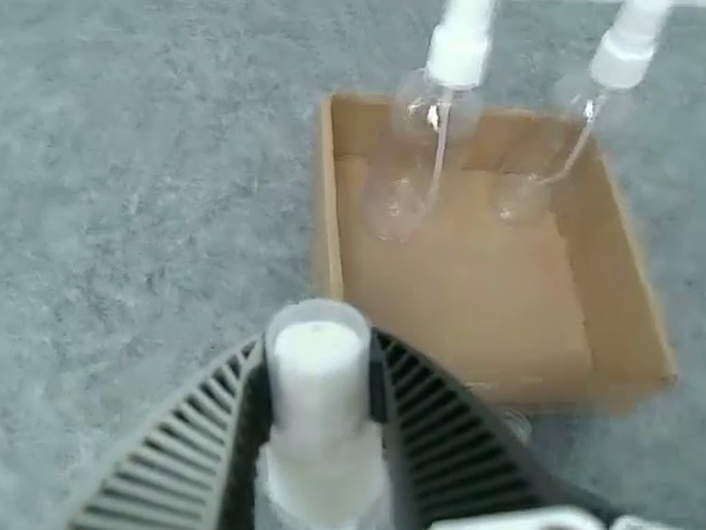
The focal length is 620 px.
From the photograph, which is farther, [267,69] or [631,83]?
[267,69]

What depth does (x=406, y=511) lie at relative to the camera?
8.5 cm

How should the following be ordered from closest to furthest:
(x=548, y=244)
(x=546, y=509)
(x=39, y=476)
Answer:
(x=546, y=509)
(x=39, y=476)
(x=548, y=244)

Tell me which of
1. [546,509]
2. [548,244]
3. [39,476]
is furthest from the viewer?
[548,244]

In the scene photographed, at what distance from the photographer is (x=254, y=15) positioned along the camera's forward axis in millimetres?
441

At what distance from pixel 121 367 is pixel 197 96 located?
0.18 meters

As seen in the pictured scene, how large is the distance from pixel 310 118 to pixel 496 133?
0.383ft

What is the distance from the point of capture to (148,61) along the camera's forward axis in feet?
1.31

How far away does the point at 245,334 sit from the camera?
31.3 centimetres

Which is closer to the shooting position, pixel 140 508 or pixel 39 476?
pixel 140 508

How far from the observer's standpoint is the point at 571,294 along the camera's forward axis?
361 mm

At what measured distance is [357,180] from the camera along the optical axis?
0.38 m

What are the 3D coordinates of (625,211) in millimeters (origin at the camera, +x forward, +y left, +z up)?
(325, -142, 28)

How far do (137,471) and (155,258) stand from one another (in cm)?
24.8

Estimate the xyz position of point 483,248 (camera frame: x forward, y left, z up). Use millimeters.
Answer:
(369, -78, 10)

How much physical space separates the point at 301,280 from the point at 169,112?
0.14m

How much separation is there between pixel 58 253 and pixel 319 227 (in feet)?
0.43

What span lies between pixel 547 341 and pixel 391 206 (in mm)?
116

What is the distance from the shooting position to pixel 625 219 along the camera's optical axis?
0.32 metres

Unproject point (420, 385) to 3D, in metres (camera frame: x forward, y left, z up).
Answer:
(0.109, -0.012, -0.021)

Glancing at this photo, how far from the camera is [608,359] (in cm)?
32.3

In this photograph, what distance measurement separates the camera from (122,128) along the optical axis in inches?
14.50

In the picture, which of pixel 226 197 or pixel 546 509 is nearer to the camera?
pixel 546 509
